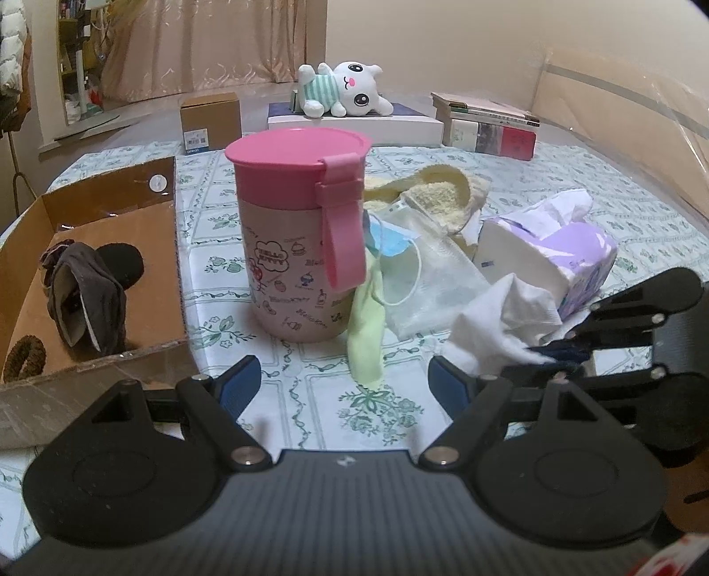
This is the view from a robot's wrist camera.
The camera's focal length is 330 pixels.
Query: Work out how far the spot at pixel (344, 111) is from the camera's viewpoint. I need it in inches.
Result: 22.7
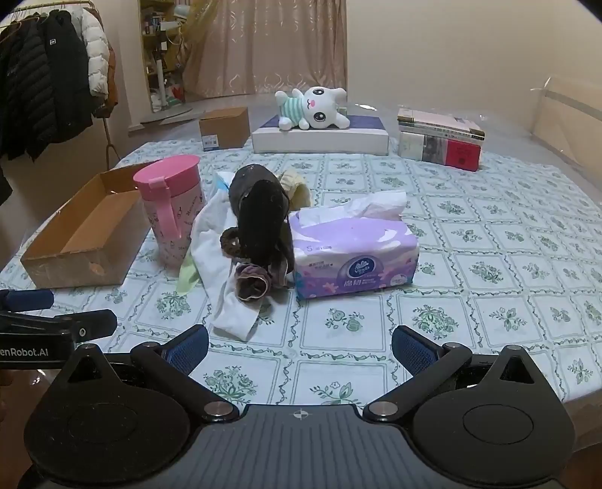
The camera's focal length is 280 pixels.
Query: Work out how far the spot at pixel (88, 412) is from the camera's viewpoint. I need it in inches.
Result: 1.7
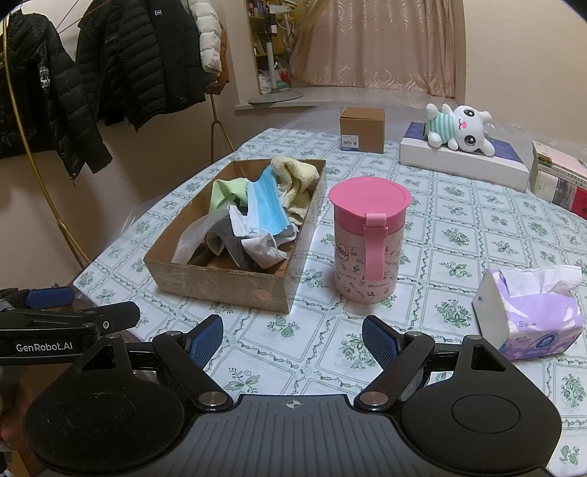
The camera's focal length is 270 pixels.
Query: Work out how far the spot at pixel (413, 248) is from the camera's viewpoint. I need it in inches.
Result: 15.9
